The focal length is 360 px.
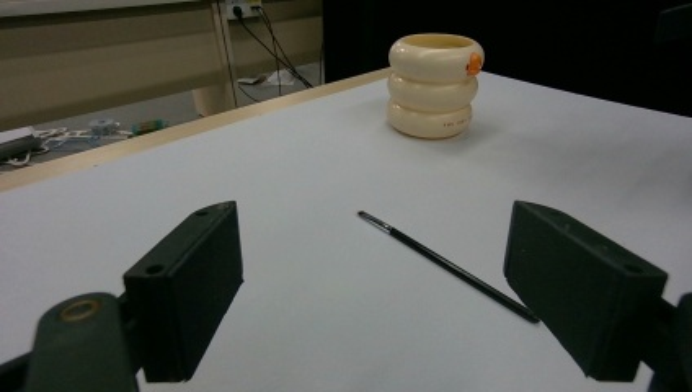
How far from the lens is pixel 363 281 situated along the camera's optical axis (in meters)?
0.24

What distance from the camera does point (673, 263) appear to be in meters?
0.26

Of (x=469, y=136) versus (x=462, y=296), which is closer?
(x=462, y=296)

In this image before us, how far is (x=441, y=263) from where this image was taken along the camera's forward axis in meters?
0.25

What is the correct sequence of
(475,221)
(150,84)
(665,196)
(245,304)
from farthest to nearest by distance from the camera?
(150,84) > (665,196) > (475,221) > (245,304)

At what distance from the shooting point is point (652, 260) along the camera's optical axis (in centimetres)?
25.7

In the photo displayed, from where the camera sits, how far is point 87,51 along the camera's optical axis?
4.040 feet

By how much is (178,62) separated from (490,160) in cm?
149.1

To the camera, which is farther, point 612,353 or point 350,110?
point 350,110

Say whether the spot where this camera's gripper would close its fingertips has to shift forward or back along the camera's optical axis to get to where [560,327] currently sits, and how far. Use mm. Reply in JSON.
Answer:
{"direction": "back", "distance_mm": 35}

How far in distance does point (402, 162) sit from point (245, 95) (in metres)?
1.92

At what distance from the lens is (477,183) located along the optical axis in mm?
343

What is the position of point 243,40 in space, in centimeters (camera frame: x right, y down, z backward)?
(-46.2, -70.8, -159.8)

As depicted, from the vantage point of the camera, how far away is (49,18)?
1123mm

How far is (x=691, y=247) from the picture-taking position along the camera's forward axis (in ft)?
0.89

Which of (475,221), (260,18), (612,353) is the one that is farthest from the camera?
(260,18)

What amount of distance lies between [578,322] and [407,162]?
30.8 centimetres

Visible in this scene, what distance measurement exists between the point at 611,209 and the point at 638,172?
0.09 metres

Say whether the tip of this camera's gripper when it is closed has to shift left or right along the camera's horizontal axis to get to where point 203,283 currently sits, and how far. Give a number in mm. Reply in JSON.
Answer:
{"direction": "left", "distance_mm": 40}

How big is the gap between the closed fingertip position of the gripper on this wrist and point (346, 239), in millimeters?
164

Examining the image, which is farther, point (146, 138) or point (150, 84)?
point (150, 84)

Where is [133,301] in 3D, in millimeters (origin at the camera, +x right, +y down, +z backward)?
(-39, 19, -64)

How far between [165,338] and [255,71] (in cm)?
180.0

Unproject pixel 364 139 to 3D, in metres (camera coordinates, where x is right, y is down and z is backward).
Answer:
(0.022, -0.067, -0.419)

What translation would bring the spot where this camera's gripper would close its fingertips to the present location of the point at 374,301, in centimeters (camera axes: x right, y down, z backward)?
(0.9, 6.0, -11.4)

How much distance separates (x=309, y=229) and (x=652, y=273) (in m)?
0.24

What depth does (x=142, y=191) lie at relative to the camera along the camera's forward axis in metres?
0.33
